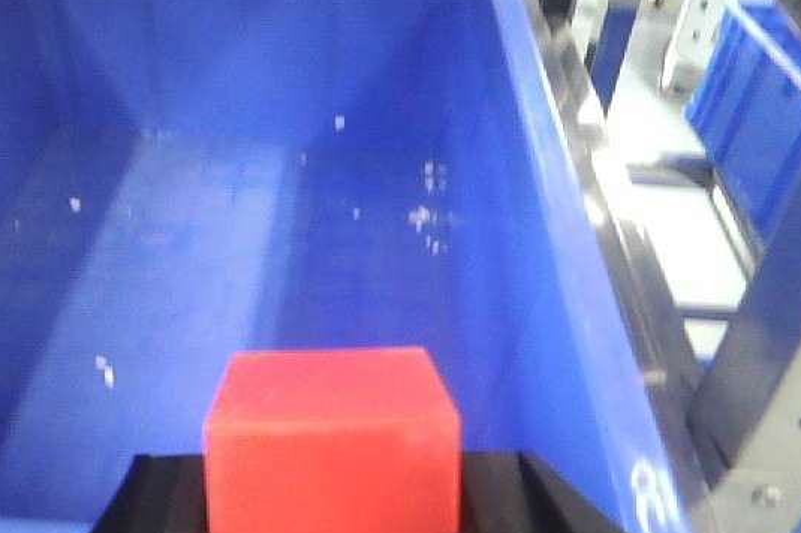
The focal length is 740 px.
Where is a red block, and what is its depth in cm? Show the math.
Position in the image: (333, 493)
Edges: (207, 501), (460, 494)
Size in the image = sqrt((460 - 207)**2 + (501 - 494)**2) = 253 px
Physical size ~ 3.4 cm
Depth = focal length * physical size / size in the image = 740 * 3.4 / 253 = 9.9 cm
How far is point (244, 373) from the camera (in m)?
0.118
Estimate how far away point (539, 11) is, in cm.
82.3
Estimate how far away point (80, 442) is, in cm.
39.5
